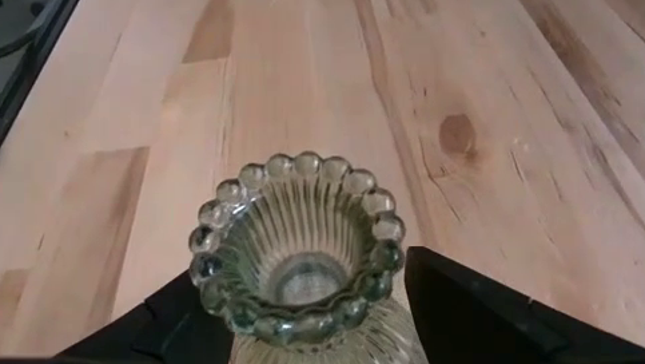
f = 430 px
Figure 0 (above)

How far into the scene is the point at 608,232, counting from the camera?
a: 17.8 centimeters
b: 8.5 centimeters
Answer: a: 17.8 centimeters
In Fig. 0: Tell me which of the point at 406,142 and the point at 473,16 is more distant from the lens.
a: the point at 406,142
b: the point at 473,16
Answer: b: the point at 473,16
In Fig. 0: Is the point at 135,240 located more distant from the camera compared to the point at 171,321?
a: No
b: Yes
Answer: b: Yes
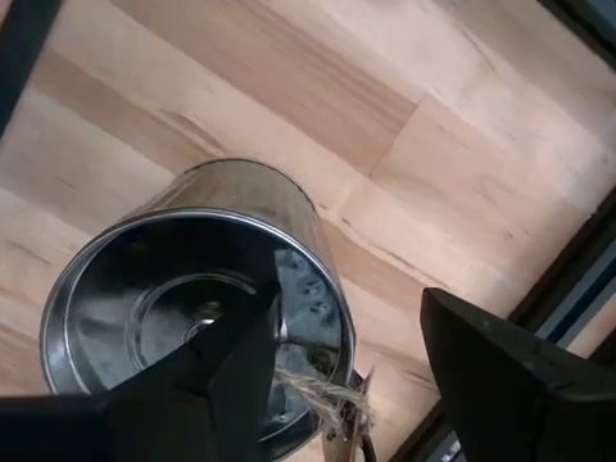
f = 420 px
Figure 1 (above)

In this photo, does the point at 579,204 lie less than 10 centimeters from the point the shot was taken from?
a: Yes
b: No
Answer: b: No
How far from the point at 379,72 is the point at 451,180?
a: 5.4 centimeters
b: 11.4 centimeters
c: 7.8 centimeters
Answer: a: 5.4 centimeters
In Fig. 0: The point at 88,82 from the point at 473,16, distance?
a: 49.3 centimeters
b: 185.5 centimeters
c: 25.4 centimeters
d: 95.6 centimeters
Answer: c: 25.4 centimeters
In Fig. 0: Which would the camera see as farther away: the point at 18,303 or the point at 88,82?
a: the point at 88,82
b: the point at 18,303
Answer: a: the point at 88,82
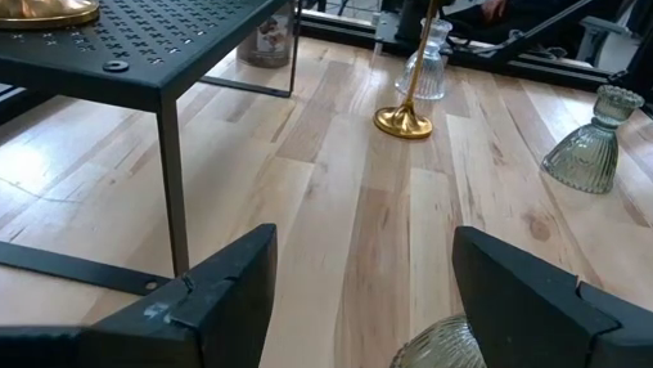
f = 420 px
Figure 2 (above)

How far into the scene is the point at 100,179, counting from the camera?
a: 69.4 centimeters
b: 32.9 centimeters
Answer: b: 32.9 centimeters
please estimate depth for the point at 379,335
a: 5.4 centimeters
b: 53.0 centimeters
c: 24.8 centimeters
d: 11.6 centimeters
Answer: c: 24.8 centimeters
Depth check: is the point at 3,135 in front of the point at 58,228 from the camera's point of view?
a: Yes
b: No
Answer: b: No
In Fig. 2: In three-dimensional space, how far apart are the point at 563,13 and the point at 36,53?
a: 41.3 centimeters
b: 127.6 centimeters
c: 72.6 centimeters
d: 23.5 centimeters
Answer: c: 72.6 centimeters
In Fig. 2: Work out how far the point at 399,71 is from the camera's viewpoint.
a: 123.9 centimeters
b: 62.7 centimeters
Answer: b: 62.7 centimeters
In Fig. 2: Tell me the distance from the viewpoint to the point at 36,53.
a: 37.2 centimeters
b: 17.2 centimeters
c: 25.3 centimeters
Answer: b: 17.2 centimeters
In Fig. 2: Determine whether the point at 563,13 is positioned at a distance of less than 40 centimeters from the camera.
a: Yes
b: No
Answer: b: No
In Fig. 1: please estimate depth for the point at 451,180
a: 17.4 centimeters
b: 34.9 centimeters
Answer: a: 17.4 centimeters
